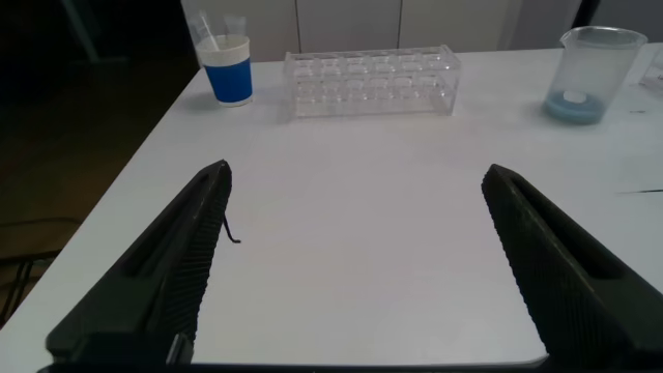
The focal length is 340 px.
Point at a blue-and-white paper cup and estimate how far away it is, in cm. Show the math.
Pixel: (226, 61)
Opposite edges: (222, 35), (226, 105)
Size in the image = √((226 - 222)² + (105 - 35)²) = 70 px
Actual size ≈ 10.5 cm
Distance from the camera = focal length × actual size / size in the image = 340 × 10.5 / 70 = 51.0 cm
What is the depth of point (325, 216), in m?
0.342
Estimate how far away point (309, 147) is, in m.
0.436
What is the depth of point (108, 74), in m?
2.788
